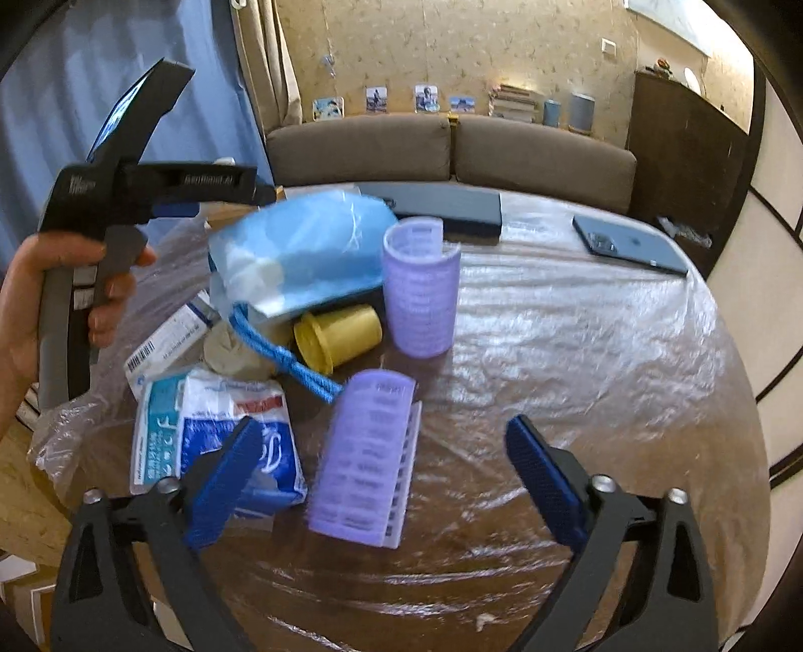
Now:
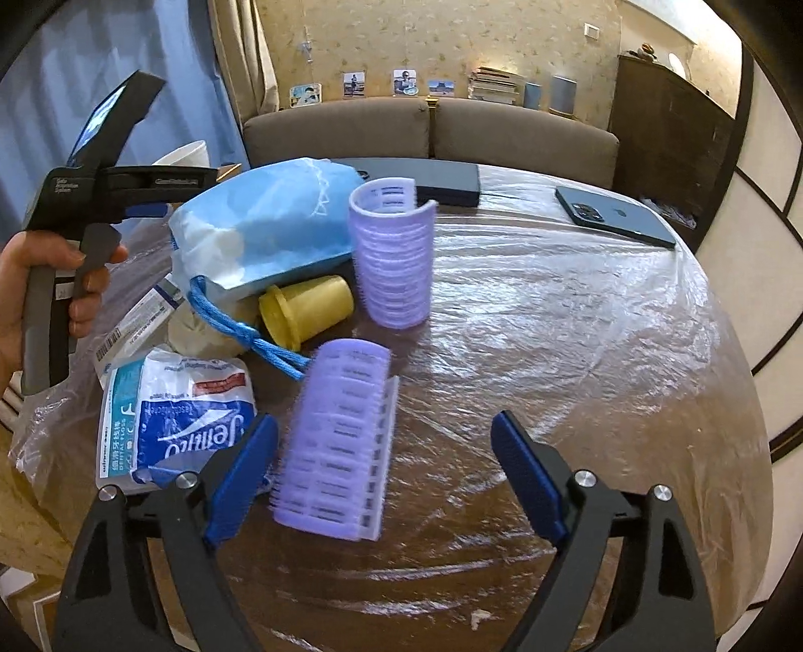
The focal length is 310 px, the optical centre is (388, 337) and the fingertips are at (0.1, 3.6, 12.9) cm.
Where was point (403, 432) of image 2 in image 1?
[424, 453]
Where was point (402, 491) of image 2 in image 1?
[421, 505]
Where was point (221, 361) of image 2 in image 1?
[259, 383]
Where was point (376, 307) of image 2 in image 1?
[402, 337]
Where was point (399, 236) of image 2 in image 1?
[427, 278]
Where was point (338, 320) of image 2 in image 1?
[367, 349]
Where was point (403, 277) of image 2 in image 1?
[429, 312]
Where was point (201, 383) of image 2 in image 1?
[241, 404]
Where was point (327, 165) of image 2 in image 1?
[359, 199]
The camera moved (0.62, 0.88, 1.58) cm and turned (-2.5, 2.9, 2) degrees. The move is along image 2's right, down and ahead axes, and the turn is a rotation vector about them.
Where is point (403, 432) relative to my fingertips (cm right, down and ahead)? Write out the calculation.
In image 1: (424, 453)
Lens distortion: small
Corrected for the turn = (424, 453) rotated by (2.5, -2.9, -2) degrees = (411, 436)
Parallax in x = 411 − 403 = 8 px, too small to triangulate
Depth by eye ≈ 14.4 cm
Right of the camera ≈ 0.7 cm
Down from the camera ≈ 4.6 cm
Offset = (right, down, depth) − fingertips = (0.7, 4.6, 14.4) − (0.1, 3.6, 12.9) = (0.6, 1.0, 1.5) cm
Between the fingers? maybe
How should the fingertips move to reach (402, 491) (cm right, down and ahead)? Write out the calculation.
In image 1: (421, 505)
Lens distortion: too large to triangulate
Depth by eye ≈ 12.7 cm
Right of the camera ≈ 0.6 cm
Down from the camera ≈ 6.9 cm
Offset = (right, down, depth) − fingertips = (0.6, 6.9, 12.7) − (0.1, 3.6, 12.9) = (0.5, 3.3, -0.2) cm
Between the fingers? no
